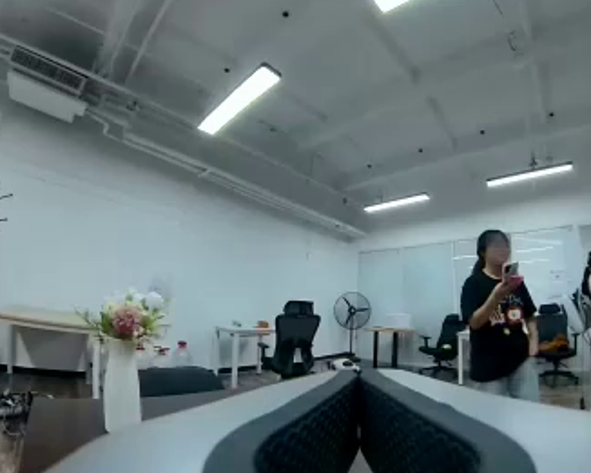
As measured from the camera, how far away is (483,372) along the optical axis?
3.862 ft

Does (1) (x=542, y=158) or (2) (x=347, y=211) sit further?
(2) (x=347, y=211)

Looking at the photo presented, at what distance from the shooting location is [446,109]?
3119 millimetres

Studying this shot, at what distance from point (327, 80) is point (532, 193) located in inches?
150.53

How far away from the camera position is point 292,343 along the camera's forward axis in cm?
275.8

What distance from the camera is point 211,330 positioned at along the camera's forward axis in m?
3.597

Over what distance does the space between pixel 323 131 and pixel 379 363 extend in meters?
4.146

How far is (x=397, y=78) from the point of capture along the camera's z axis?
109.40 inches

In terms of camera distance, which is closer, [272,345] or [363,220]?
[272,345]

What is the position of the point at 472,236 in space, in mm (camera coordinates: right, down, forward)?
(3087, -1, 4185)

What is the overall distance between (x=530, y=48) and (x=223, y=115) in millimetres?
3195

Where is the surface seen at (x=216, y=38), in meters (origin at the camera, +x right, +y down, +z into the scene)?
(-0.875, -1.992, 2.473)

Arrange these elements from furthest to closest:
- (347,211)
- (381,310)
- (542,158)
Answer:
(347,211), (381,310), (542,158)

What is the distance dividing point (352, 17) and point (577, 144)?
3990 mm

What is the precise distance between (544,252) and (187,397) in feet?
16.081

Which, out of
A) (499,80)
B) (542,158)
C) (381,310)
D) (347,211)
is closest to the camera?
(499,80)

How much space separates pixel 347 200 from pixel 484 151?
236.5cm

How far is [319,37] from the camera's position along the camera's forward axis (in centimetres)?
238.6

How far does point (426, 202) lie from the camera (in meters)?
4.987

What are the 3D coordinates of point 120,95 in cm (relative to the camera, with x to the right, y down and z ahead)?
(-195.9, -150.9, 266.4)

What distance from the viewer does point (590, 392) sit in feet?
5.652

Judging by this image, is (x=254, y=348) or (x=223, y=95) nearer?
(x=223, y=95)

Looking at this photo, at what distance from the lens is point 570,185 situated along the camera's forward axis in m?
3.063
